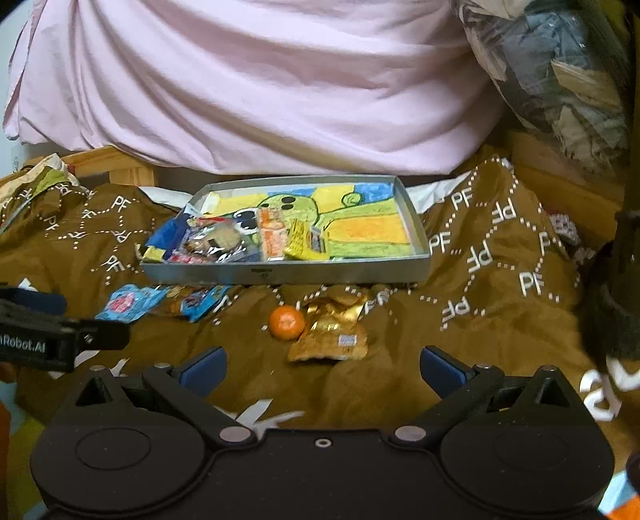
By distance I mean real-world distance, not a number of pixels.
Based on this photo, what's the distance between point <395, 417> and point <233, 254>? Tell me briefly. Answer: Around 25.9 cm, point to point.
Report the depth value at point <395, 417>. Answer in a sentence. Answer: I'd estimate 16.6 cm.
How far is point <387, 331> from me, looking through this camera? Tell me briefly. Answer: 24.6 cm.
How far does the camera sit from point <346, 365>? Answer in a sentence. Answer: The camera is 20.9 cm from point <346, 365>.
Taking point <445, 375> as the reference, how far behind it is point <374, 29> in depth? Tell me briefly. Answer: Estimated 32.1 cm.
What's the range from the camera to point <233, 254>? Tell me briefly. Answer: 34.3 cm or so.
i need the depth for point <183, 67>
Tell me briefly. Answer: Looks like 39.1 cm.
